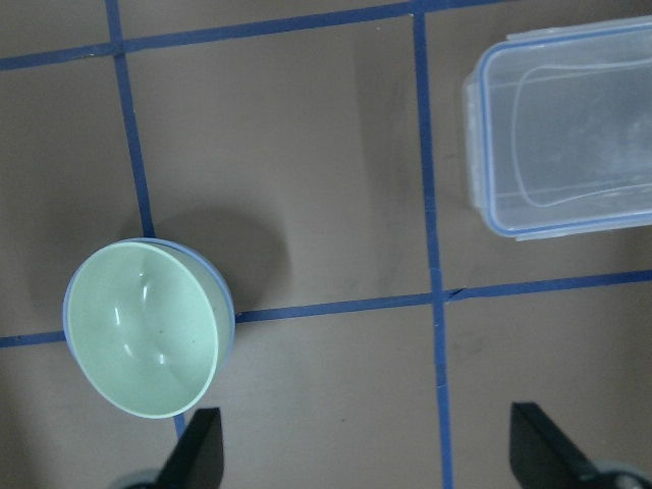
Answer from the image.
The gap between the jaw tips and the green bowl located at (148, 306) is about 30 centimetres.
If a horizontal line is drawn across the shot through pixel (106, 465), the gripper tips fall above it.
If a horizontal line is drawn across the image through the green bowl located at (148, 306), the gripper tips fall below it.
